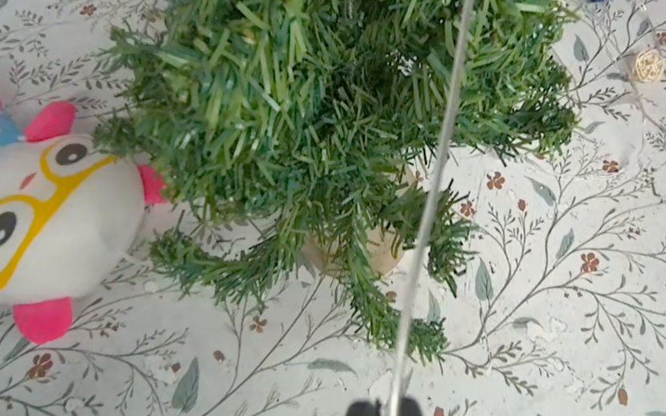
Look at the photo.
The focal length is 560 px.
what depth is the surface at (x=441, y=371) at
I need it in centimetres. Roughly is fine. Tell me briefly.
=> The depth is 41 centimetres.
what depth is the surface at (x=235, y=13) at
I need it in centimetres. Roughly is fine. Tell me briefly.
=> The depth is 19 centimetres.
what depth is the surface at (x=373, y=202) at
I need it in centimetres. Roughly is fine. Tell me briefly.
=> The depth is 27 centimetres.
